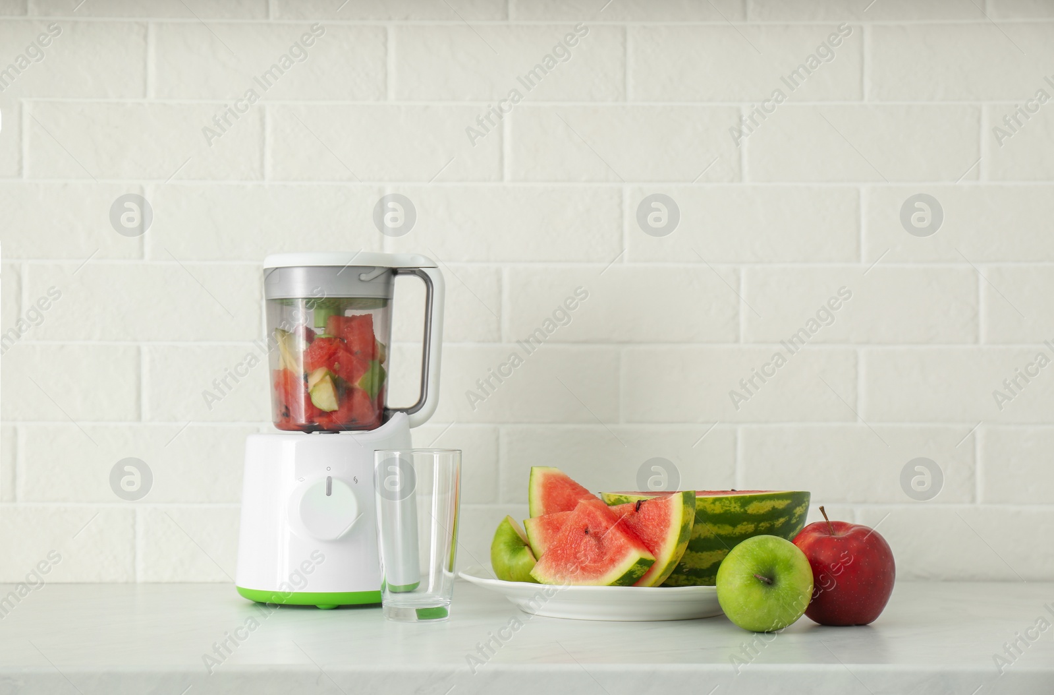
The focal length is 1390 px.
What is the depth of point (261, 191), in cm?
127.8
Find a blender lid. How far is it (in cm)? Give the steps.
Pixel: (348, 260)
Opposite edges: (263, 260), (437, 264)
Size in pixels = √((437 - 263)² + (264 - 260)²) = 174 px
Physical size ≈ 13.8 cm
Depth = focal length · physical size / size in pixels = 1390 · 13.8 / 174 = 110.2 cm
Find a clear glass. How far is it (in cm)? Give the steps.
Pixel: (417, 529)
Opposite edges: (417, 450), (417, 620)
Size in pixels = 620 - 450 = 170 px
Physical size ≈ 12.8 cm
Depth = focal length · physical size / size in pixels = 1390 · 12.8 / 170 = 104.7 cm
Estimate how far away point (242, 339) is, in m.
1.27
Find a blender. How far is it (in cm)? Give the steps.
Pixel: (327, 426)
Opposite edges: (295, 603), (361, 252)
Size in pixels = √((361 - 295)² + (603 - 252)²) = 357 px
Physical size ≈ 28.6 cm
Depth = focal length · physical size / size in pixels = 1390 · 28.6 / 357 = 111.4 cm
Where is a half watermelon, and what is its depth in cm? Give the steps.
Pixel: (727, 526)
Opposite edges: (605, 501), (807, 508)
Size in pixels = √((807 - 605)² + (508 - 501)²) = 202 px
Physical size ≈ 15.8 cm
Depth = focal length · physical size / size in pixels = 1390 · 15.8 / 202 = 108.7 cm
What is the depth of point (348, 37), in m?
1.29
